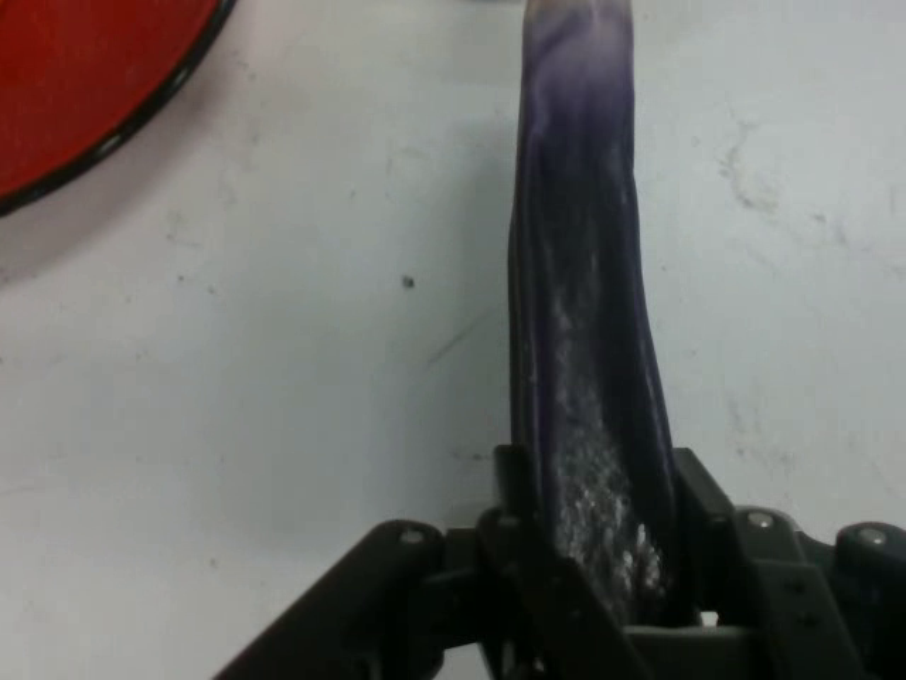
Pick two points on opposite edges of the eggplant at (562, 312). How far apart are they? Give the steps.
Physical span ≈ 2.9 cm
Edge pixels: (510, 318), (644, 305)
Span in pixels = √((644 − 510)² + (318 − 305)²) = 135 px
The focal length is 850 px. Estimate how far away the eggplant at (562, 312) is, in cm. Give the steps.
Depth = focal length × physical span ÷ span in pixels = 850 × 2.9 ÷ 135 = 18.3 cm
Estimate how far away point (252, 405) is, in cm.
27.7
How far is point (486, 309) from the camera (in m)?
0.279
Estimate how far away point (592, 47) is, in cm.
20.3
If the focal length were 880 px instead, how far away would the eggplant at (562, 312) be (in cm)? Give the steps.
Depth = focal length × physical span ÷ span in pixels = 880 × 2.9 ÷ 135 = 18.9 cm
